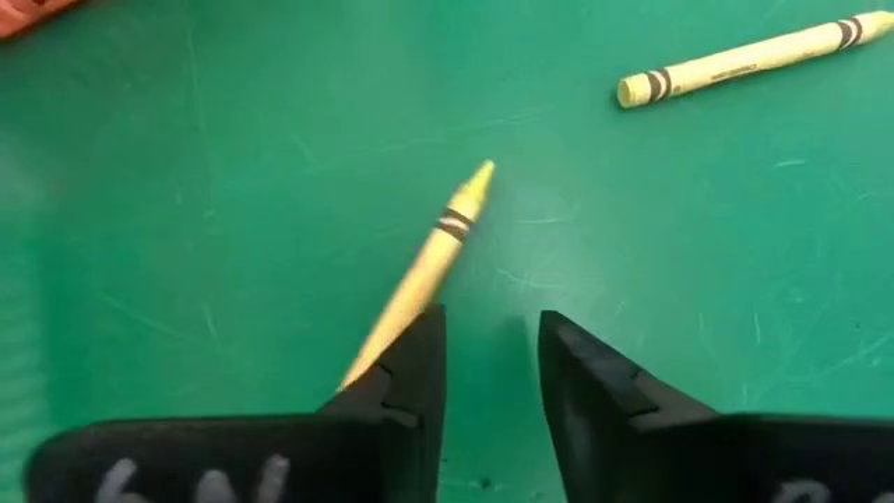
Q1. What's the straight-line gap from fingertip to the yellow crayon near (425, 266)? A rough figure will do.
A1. 29 mm

